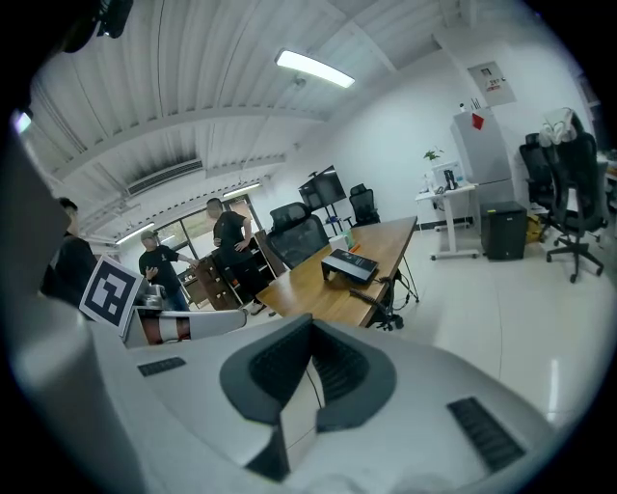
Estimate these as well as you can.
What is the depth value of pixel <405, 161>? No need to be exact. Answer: 176cm.
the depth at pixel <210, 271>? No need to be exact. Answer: 162cm.
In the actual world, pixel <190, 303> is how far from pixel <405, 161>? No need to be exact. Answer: 598cm.
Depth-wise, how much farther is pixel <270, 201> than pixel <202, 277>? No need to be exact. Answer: 322cm.
